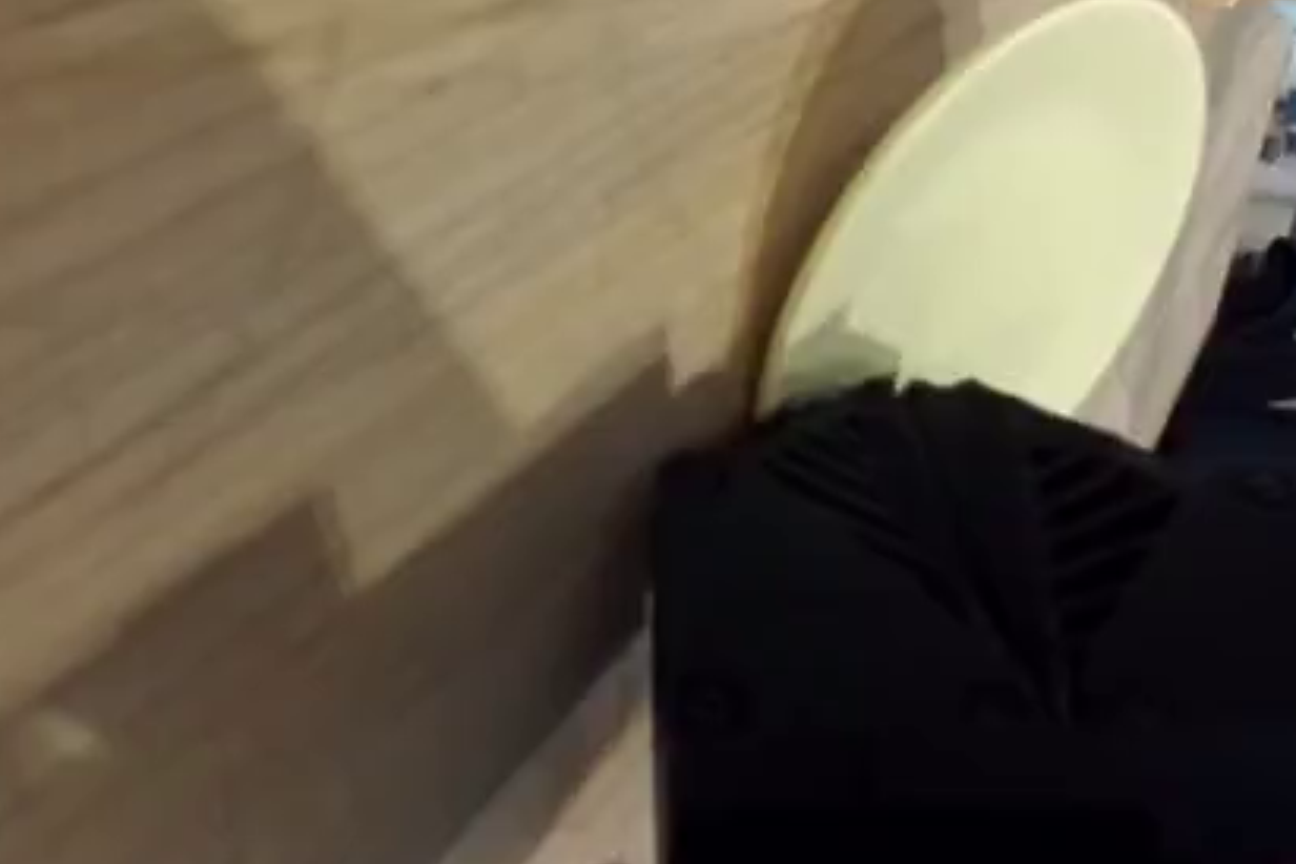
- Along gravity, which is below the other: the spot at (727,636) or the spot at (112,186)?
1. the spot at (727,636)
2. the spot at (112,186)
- 2. the spot at (112,186)
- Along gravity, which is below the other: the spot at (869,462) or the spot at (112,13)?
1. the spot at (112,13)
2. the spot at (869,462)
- 1. the spot at (112,13)
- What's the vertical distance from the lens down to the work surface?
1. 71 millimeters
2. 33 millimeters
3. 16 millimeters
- 1. 71 millimeters
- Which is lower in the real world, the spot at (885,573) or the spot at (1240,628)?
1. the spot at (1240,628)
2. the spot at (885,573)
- 2. the spot at (885,573)
